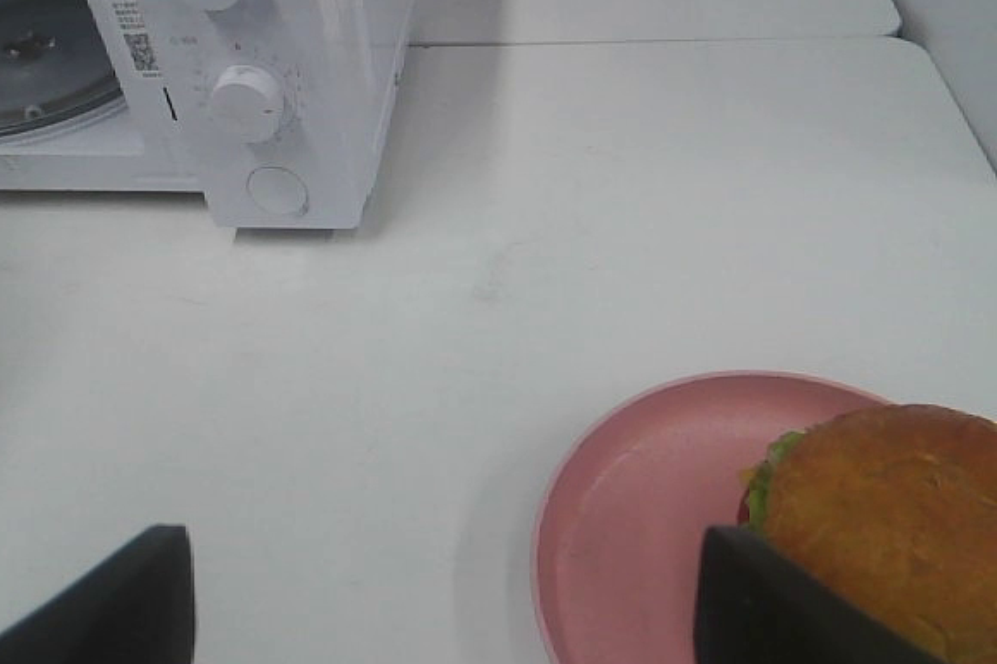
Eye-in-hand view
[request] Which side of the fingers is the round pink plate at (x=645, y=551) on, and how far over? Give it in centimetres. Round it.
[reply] 9 cm to the right.
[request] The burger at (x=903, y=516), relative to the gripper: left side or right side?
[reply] Right.
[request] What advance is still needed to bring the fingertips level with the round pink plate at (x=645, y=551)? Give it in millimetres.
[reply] Approximately 218 mm.
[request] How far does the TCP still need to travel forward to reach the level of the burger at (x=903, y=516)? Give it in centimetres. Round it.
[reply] Approximately 13 cm.
